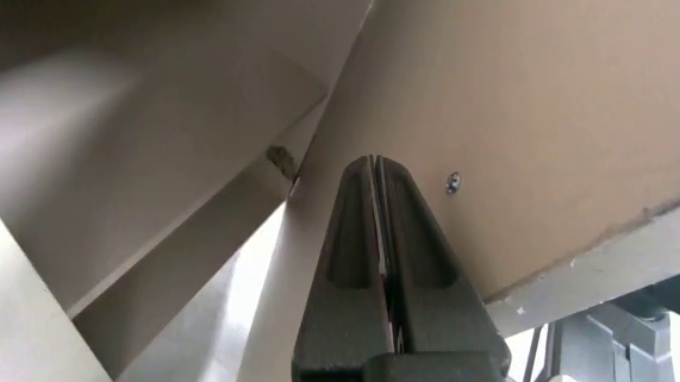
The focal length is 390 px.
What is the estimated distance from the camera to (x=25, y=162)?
1.041 ft

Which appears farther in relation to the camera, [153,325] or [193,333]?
[193,333]

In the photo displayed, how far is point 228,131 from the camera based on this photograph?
1.356 feet

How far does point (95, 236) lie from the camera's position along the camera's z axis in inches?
12.12

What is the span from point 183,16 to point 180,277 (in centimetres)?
36.2

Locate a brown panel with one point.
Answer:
(538, 101)

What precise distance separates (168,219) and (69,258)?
76mm

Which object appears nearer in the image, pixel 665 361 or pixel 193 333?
pixel 665 361

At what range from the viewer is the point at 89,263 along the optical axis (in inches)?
11.65

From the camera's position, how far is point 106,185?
333 mm

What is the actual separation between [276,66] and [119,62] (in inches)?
6.97

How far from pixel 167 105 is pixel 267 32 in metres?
0.173

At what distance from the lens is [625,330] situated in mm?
391

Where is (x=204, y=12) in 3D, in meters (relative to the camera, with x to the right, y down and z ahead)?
(-0.174, -0.229, 0.496)

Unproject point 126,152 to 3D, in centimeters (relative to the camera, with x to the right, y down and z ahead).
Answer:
(-19.5, -3.5, 35.6)

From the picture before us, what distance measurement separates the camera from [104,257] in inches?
11.91

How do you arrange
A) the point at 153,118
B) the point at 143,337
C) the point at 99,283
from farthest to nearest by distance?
the point at 143,337
the point at 153,118
the point at 99,283

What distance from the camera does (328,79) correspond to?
0.515 m
